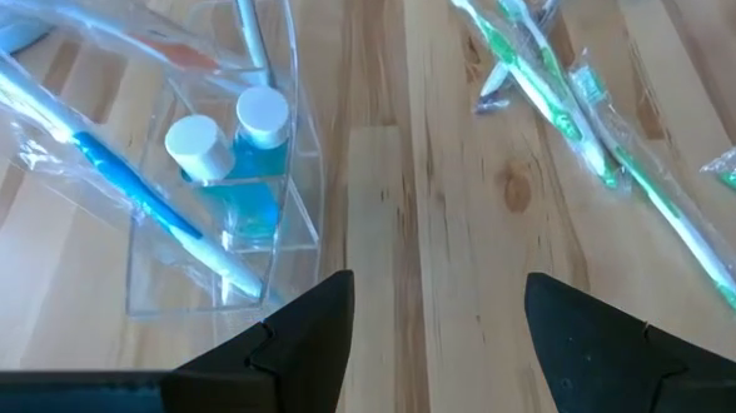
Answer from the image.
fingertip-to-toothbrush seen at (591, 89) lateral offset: Right: 121mm.
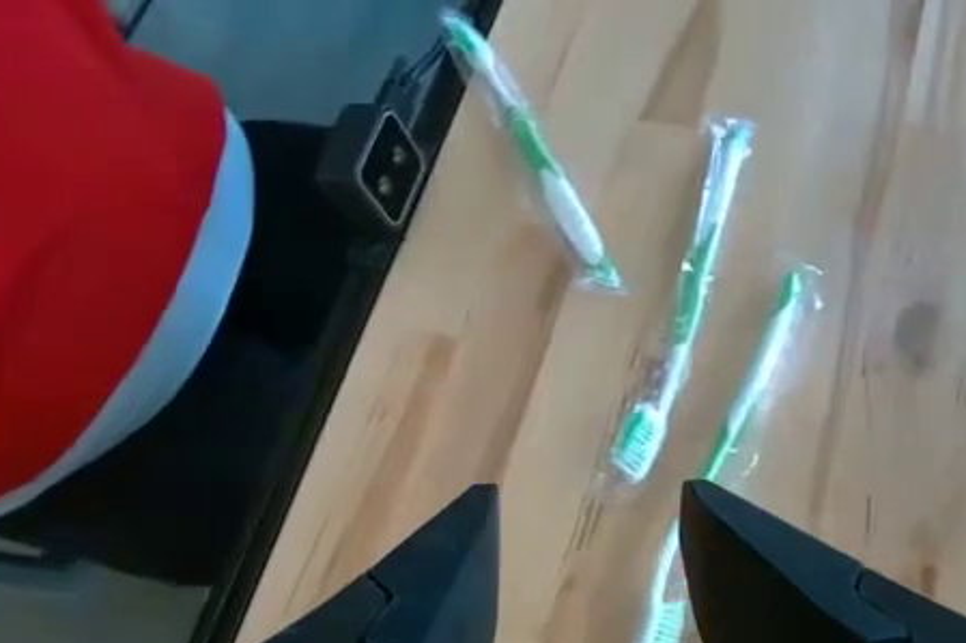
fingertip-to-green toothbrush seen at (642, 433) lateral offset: Right: 34mm.
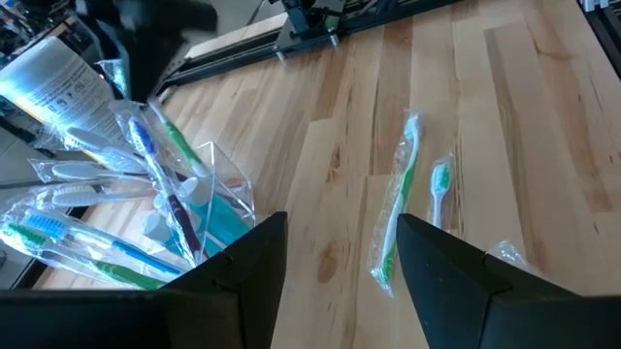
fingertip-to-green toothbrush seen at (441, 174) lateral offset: Right: 102mm.
